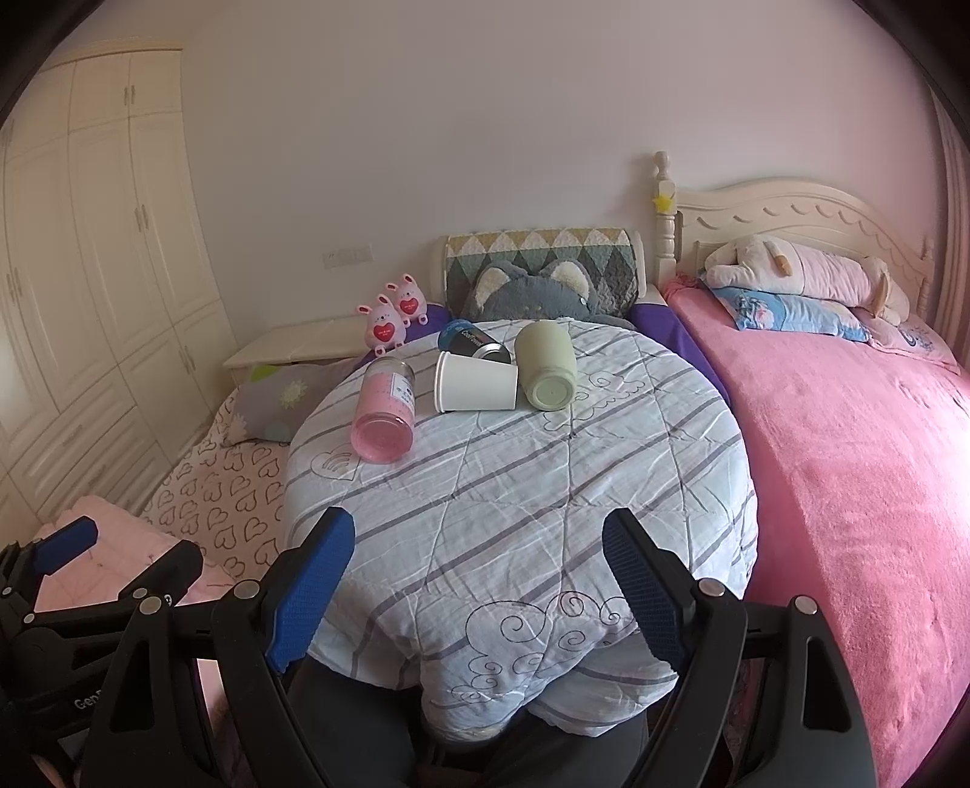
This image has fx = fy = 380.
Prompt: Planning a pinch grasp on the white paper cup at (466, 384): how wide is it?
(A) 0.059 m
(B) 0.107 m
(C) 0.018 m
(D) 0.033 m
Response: (A)

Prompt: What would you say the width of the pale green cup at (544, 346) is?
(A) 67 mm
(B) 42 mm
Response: (A)

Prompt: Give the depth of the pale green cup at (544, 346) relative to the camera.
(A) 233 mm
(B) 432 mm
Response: (B)

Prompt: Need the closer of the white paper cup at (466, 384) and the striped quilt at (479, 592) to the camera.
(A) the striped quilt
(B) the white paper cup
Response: (A)

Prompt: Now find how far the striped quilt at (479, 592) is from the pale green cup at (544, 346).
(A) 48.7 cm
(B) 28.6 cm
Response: (B)

